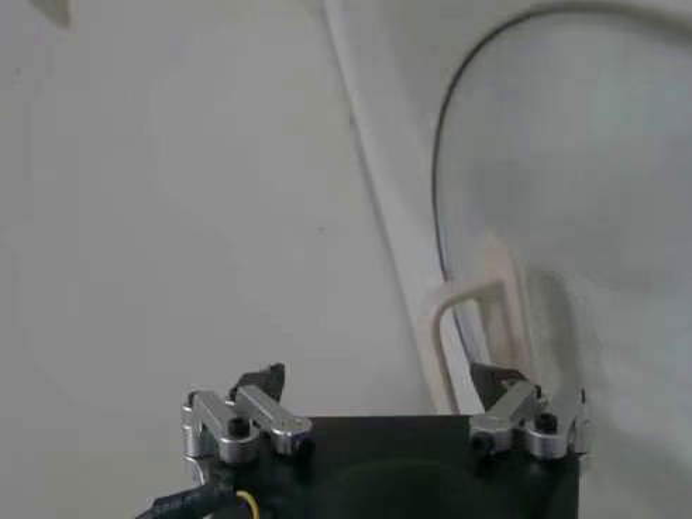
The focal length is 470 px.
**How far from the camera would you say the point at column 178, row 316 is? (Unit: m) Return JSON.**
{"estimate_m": 0.524}

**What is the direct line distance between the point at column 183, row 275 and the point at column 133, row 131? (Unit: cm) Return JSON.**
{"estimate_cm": 16.3}

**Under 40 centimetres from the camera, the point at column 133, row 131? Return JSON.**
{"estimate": false}

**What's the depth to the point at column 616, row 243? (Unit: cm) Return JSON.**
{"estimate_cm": 18.9}

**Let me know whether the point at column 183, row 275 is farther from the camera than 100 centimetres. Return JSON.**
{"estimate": false}

